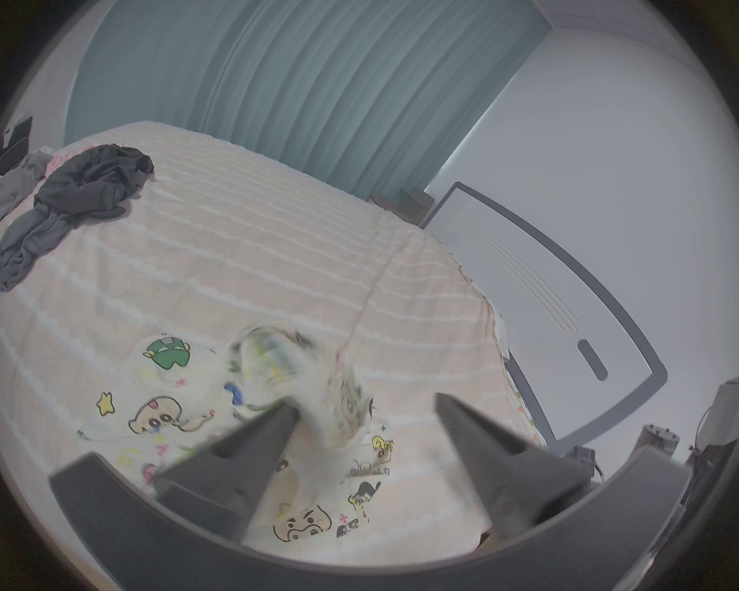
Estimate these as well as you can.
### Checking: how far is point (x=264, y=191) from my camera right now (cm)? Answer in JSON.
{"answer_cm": 58.1}

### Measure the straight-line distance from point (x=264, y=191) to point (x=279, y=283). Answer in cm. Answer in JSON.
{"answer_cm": 45.0}

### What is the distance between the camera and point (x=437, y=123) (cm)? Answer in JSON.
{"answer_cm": 115.7}

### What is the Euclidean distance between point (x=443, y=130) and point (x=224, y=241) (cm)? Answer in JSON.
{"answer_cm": 168.0}

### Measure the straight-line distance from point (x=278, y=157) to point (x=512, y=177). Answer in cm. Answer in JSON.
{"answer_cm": 146.6}

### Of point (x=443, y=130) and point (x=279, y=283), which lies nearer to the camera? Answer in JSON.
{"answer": "point (x=279, y=283)"}

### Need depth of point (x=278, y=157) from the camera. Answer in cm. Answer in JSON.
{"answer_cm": 113.0}

